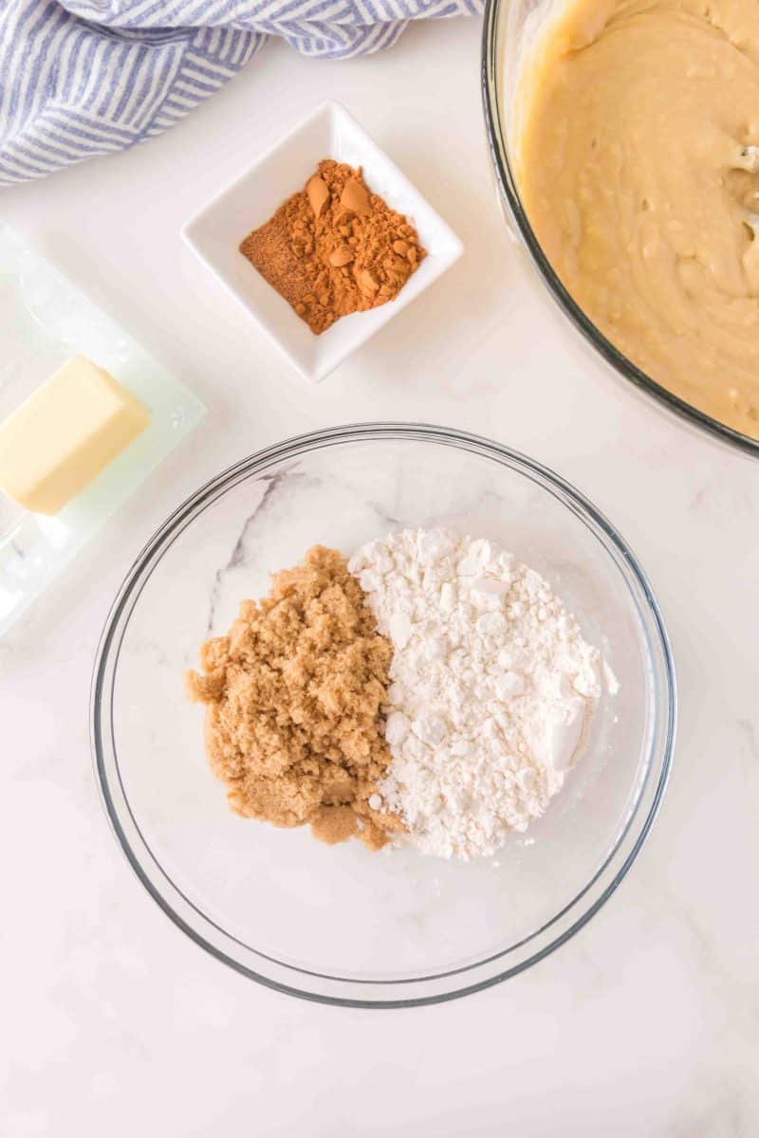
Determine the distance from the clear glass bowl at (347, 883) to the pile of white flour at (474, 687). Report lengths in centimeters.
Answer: 9.6 cm
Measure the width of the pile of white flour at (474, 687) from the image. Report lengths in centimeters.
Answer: 7.6 cm
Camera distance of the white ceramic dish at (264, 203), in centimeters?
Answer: 57.4 cm
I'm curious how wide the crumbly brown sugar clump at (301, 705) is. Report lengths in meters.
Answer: 0.067 m
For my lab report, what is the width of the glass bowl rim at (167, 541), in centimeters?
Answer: 21.4 cm
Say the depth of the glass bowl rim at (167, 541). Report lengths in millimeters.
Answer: 580 mm
